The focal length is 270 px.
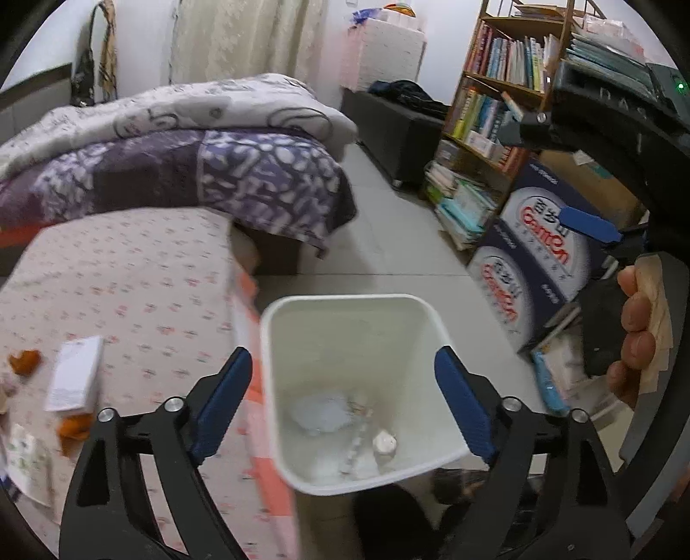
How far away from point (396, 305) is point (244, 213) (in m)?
0.33

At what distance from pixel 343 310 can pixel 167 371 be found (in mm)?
227

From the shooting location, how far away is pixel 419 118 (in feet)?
3.20

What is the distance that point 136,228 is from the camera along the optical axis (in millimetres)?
339

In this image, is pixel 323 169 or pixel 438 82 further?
pixel 438 82

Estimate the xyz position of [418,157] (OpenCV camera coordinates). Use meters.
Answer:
(0.341, -0.578, 1.104)

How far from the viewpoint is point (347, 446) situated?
41.3cm

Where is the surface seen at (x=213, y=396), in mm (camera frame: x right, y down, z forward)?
(-43, 37, 73)

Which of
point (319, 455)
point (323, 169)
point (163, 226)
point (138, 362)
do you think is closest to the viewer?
point (138, 362)

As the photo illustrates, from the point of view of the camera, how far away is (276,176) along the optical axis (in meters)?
0.45

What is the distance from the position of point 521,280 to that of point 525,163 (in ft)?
1.18

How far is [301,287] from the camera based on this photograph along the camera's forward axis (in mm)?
701

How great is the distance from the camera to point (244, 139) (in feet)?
1.50

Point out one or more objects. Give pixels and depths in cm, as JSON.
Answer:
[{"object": "white bin", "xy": [345, 302], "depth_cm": 34.0}]

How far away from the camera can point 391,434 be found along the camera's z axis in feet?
1.41

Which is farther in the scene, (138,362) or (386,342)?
(386,342)

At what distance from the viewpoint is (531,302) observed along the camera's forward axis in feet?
2.04

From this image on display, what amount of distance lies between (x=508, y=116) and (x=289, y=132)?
75.5 centimetres
